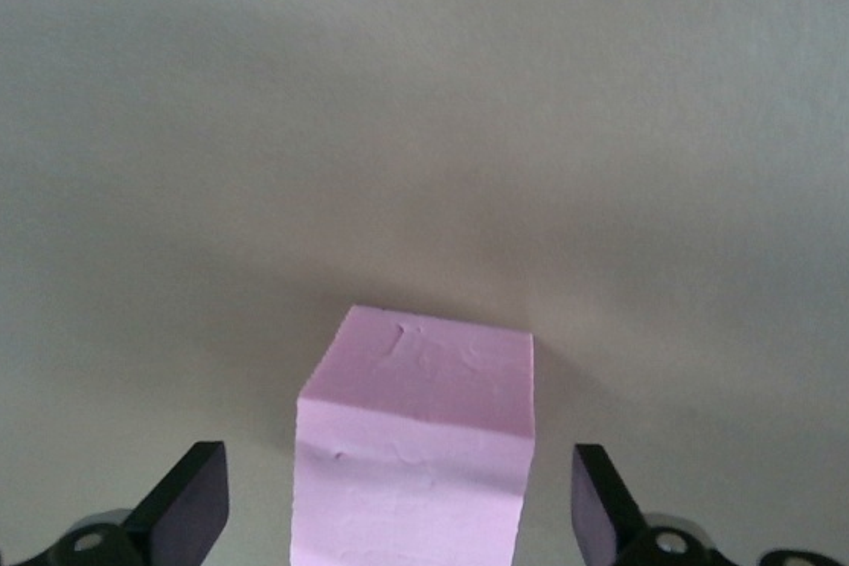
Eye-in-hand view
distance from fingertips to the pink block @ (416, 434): 2.5 cm
